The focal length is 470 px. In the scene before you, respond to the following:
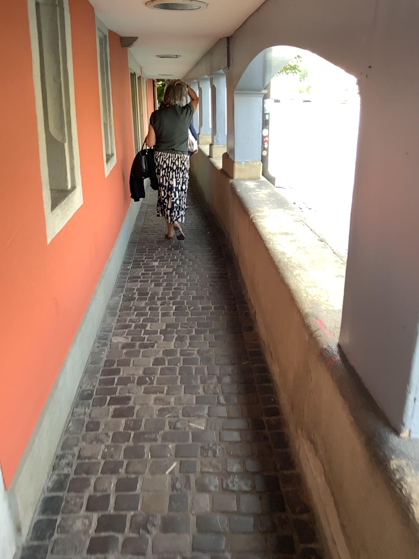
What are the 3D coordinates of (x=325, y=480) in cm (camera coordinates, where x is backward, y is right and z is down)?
(-161, 40, 72)

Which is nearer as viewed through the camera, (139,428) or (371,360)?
(371,360)

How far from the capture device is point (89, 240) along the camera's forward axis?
3025mm

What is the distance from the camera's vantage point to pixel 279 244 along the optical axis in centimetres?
273

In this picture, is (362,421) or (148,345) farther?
(148,345)

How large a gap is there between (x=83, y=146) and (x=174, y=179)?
2.18 metres

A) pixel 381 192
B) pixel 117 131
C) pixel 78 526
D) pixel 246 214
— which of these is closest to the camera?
pixel 381 192

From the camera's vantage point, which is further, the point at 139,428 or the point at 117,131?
the point at 117,131

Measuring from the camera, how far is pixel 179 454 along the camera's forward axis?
204 cm

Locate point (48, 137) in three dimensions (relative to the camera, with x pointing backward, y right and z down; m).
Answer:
(-2.02, -0.70, -0.59)

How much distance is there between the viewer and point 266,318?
2568 mm

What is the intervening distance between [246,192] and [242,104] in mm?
1139

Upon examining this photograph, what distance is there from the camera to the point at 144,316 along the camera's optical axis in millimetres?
3367

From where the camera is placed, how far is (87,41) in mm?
2836

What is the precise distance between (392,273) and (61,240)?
1634 millimetres

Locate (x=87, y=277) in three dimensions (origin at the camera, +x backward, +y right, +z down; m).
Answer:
(-2.95, -0.77, 0.03)

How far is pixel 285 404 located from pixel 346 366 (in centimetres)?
81

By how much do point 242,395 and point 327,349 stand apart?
0.91 metres

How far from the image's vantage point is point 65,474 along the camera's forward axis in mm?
1923

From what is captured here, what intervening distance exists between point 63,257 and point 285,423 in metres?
1.35

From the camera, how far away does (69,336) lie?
2.44 metres

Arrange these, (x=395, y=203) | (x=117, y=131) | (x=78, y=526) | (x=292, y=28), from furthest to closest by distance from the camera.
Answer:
(x=117, y=131)
(x=292, y=28)
(x=78, y=526)
(x=395, y=203)

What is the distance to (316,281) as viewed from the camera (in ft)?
7.19
